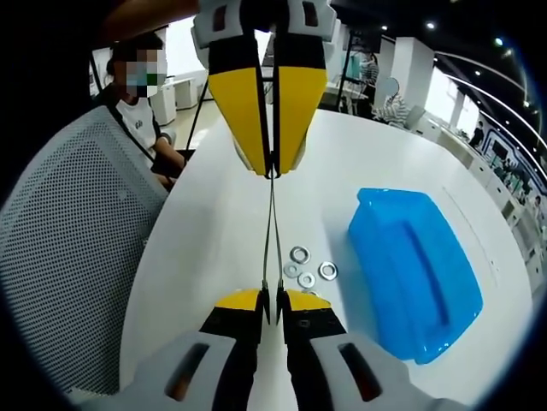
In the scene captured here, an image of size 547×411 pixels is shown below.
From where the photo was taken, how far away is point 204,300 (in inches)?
5.05

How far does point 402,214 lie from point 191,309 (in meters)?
0.25

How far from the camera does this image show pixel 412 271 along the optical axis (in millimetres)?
151

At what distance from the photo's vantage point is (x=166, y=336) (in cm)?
9.8

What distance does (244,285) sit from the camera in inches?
5.59

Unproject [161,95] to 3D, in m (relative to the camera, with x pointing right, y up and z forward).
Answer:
(-1.891, 1.892, 2.122)

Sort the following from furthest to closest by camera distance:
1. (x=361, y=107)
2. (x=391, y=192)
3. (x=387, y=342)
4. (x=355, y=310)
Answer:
(x=361, y=107), (x=391, y=192), (x=355, y=310), (x=387, y=342)

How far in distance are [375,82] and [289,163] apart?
2230mm

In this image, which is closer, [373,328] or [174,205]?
[373,328]

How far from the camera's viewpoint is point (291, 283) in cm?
14.7

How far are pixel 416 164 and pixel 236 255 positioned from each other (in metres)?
0.49

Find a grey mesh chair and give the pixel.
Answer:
(78, 248)

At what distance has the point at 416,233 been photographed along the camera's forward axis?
7.25 inches

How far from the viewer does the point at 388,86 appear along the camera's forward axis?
1.43 m

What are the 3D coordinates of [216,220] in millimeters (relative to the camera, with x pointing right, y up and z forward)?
(-64, -12, 191)

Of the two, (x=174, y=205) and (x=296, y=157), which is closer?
(x=296, y=157)

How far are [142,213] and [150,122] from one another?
0.64 metres

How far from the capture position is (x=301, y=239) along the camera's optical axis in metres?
0.18
